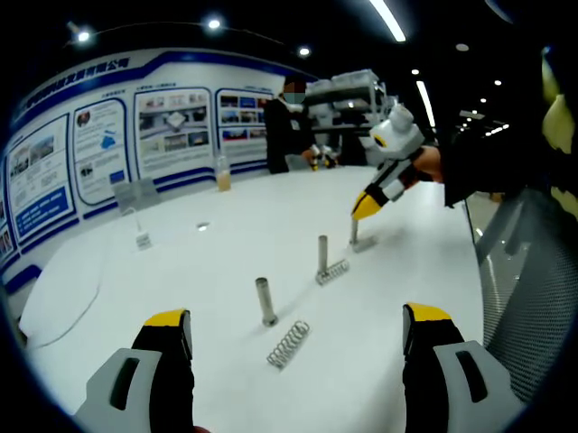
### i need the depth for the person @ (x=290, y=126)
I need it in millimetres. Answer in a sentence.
Relative to the camera, the person @ (x=290, y=126) sits at a depth of 1417 mm.

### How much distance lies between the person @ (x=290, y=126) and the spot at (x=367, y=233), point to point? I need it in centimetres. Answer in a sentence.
In the real scene, the person @ (x=290, y=126) and the spot at (x=367, y=233) are separated by 132.5 cm, point to point.

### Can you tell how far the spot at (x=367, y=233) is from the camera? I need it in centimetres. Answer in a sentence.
In this image, the depth of the spot at (x=367, y=233) is roughly 36.9 cm.

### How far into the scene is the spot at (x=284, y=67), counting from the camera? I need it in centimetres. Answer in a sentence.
The z-distance from the camera to the spot at (x=284, y=67) is 240.6 cm.

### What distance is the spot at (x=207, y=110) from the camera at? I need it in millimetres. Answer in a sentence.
From the lens, the spot at (x=207, y=110) is about 1820 mm away.

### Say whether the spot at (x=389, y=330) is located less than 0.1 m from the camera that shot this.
no

